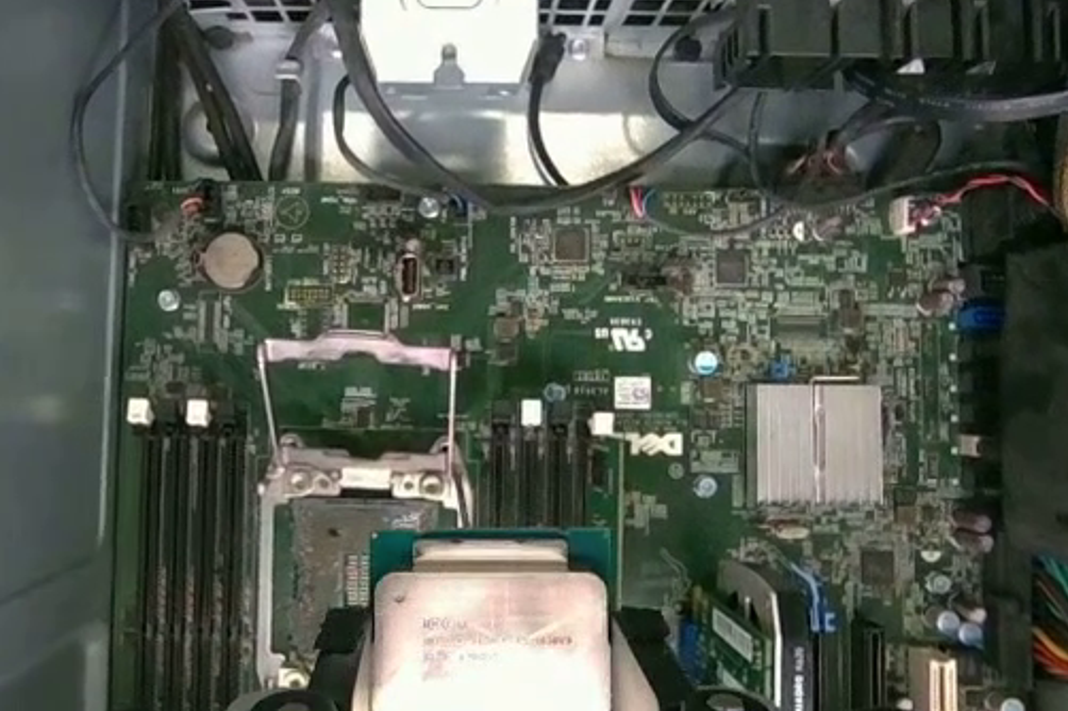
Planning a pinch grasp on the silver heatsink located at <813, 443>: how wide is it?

4.6 centimeters

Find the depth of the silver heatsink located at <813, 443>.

29.1 centimeters

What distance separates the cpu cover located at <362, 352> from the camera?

30.4 centimeters

